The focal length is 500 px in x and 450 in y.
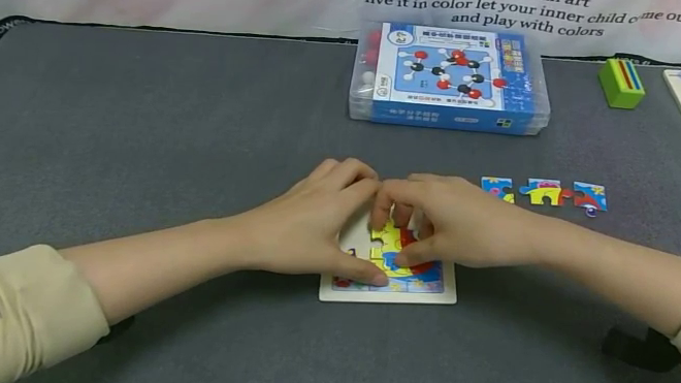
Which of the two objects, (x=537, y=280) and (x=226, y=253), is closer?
(x=226, y=253)

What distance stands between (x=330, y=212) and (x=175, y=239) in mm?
110

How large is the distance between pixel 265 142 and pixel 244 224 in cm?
15.8

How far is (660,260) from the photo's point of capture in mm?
301

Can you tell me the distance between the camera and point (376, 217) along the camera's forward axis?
0.424 metres

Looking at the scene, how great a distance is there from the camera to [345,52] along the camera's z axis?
0.585 meters

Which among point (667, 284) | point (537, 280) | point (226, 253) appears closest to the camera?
point (667, 284)

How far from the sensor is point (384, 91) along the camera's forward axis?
0.488m

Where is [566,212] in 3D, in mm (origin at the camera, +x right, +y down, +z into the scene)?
(211, 22, 452)

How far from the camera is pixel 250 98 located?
0.536m

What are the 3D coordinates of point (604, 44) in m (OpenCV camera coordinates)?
(0.319, -0.197, 0.562)

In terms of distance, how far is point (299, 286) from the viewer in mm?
418

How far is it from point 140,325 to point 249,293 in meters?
0.080

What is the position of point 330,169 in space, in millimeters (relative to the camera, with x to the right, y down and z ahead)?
(-8, -21, 428)

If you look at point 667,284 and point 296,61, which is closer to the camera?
point 667,284

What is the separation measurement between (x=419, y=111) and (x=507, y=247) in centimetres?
20.4

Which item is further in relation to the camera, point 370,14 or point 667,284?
point 370,14

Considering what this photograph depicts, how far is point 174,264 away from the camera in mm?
336

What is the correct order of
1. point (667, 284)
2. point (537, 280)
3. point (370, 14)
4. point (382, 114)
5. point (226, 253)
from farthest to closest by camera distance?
point (370, 14), point (382, 114), point (537, 280), point (226, 253), point (667, 284)

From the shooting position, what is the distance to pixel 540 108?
1.551ft

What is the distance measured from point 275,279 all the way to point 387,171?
15.2 cm

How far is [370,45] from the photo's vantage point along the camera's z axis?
1.738ft

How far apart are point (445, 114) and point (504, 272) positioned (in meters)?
0.180
